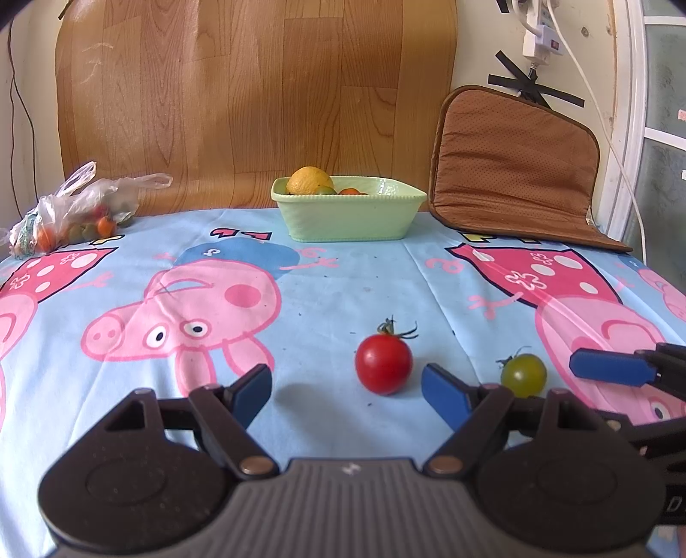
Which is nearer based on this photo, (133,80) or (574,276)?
(574,276)

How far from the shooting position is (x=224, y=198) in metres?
0.483

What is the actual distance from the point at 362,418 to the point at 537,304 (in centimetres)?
18.5

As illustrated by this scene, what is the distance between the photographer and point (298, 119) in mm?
443

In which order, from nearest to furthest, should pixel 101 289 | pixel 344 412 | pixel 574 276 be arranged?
pixel 344 412
pixel 101 289
pixel 574 276

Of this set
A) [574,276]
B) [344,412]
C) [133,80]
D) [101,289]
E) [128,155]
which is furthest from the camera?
[128,155]

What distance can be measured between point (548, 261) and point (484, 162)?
0.788 feet

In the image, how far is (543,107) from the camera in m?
0.425

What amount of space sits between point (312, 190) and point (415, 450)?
12.51 inches

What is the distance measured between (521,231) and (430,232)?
0.130 meters

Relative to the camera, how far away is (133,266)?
0.274m

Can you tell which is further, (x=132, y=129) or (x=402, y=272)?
(x=132, y=129)

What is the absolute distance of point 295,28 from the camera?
349 mm

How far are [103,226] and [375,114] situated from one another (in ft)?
1.471

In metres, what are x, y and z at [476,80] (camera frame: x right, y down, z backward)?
(0.211, -0.361, -0.418)

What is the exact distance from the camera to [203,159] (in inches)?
18.21

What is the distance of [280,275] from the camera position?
0.266 meters

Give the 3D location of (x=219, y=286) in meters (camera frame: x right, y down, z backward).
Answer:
(-0.107, -0.007, -0.245)

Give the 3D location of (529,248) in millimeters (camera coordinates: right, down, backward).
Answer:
(227, -59, -357)

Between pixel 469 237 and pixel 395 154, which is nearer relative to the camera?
pixel 469 237

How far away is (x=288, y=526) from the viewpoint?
4.2 cm

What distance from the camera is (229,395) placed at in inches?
3.91

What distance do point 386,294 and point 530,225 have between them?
12.93 inches
